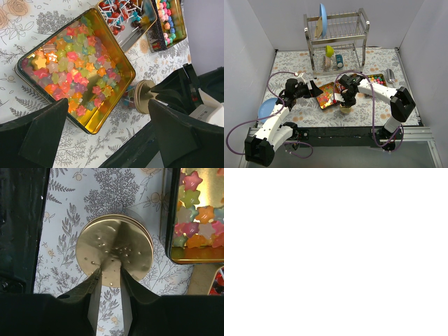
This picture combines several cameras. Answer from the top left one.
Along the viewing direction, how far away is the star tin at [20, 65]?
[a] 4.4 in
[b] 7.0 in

b

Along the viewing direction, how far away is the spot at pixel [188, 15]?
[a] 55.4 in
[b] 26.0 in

b

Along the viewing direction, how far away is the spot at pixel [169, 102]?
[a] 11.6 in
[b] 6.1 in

a

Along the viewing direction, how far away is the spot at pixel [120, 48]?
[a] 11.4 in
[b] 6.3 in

a

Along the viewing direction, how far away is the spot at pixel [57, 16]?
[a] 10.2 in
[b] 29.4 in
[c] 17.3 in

a

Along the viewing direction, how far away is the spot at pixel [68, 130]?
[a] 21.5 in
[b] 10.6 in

b

